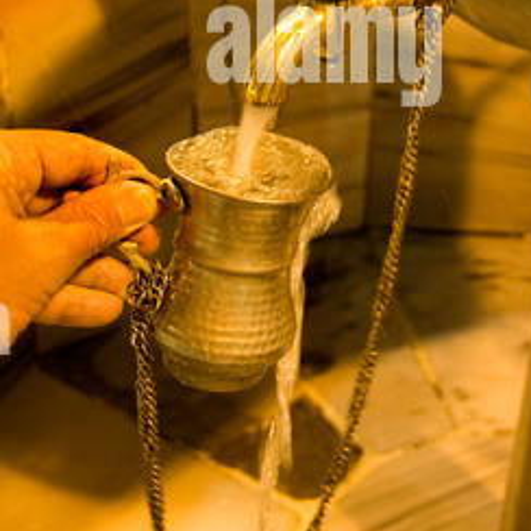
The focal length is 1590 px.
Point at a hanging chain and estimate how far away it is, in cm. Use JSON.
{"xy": [390, 260], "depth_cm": 70.1}
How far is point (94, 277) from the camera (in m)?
0.675
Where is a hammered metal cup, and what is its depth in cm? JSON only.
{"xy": [233, 277], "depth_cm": 61.6}
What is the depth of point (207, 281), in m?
0.621
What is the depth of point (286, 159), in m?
0.632
